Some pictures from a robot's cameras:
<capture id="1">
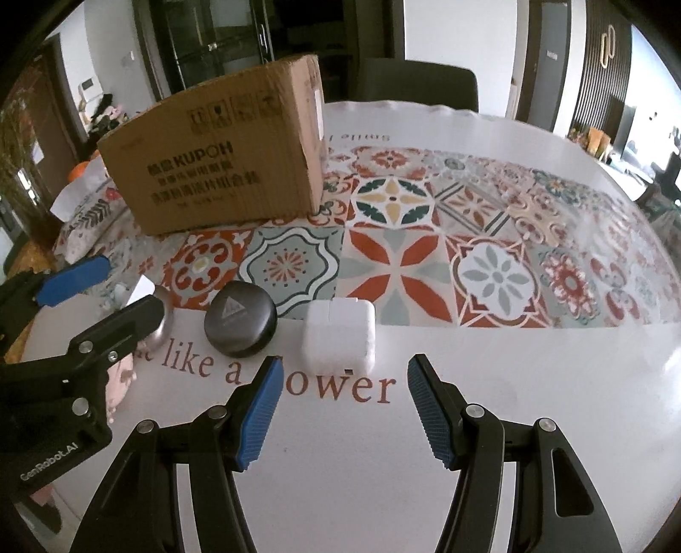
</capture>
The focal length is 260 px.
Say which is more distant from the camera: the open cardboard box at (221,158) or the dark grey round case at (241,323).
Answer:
The open cardboard box.
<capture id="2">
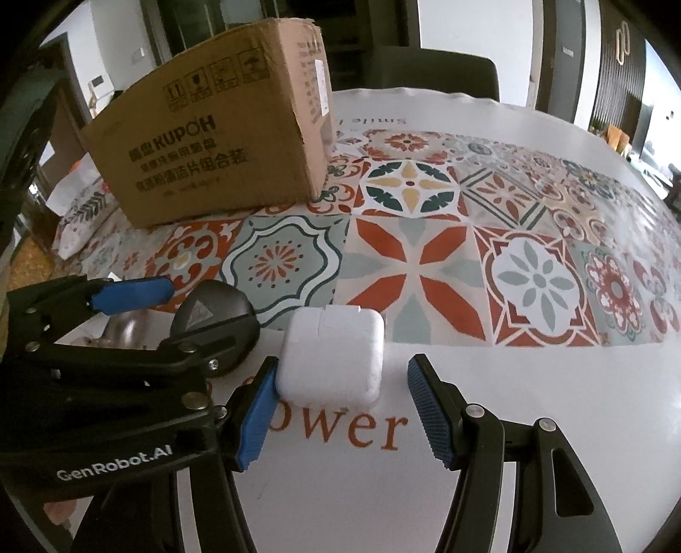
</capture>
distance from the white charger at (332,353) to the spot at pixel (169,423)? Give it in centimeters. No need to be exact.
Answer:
7 centimeters.
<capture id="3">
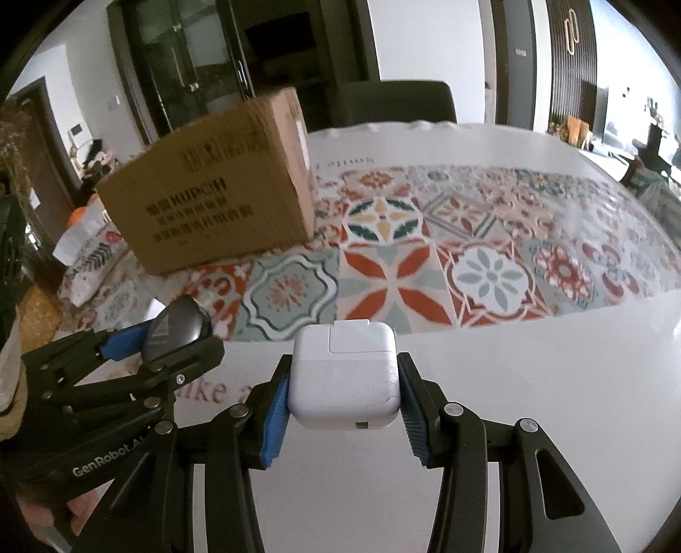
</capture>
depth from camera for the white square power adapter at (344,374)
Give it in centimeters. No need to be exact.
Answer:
10 centimeters.
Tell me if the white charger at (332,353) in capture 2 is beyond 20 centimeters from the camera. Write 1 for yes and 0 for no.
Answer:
0
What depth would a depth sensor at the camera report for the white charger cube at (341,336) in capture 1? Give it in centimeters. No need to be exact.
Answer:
15 centimeters.
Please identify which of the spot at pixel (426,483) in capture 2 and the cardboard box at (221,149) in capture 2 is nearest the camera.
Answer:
The spot at pixel (426,483) in capture 2.
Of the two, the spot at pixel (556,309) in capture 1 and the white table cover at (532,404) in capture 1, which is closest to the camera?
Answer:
The white table cover at (532,404) in capture 1.
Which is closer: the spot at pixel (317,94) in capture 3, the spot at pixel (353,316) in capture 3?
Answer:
The spot at pixel (353,316) in capture 3.
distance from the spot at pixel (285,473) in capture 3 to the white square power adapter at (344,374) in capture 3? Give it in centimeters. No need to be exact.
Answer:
10 centimeters.
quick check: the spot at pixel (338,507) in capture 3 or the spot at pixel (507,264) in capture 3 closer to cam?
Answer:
The spot at pixel (338,507) in capture 3.
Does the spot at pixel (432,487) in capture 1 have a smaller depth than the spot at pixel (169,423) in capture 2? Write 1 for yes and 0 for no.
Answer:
0
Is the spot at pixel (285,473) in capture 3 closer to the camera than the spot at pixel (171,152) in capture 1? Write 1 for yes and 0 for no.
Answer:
1
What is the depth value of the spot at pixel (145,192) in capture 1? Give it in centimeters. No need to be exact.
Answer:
21 centimeters.
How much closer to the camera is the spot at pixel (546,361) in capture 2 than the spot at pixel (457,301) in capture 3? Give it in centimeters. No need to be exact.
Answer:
8 centimeters.
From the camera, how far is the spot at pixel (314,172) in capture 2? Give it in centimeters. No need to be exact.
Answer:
19 centimeters.
